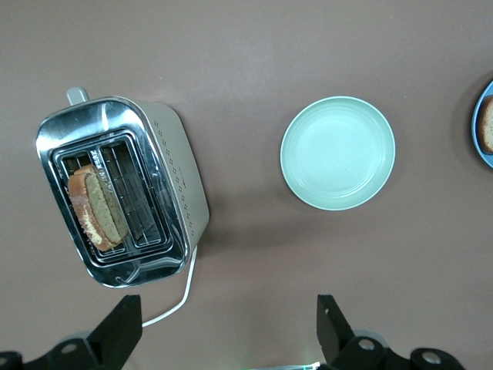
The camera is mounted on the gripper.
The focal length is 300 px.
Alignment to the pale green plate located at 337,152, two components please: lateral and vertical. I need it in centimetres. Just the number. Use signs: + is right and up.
(16.9, 9.4)
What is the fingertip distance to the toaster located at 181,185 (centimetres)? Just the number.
28.0
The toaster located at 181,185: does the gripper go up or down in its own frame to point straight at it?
up
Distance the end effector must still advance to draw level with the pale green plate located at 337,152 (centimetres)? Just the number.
38.3
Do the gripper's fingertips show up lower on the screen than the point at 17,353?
no
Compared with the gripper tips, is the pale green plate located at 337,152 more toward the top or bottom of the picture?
top
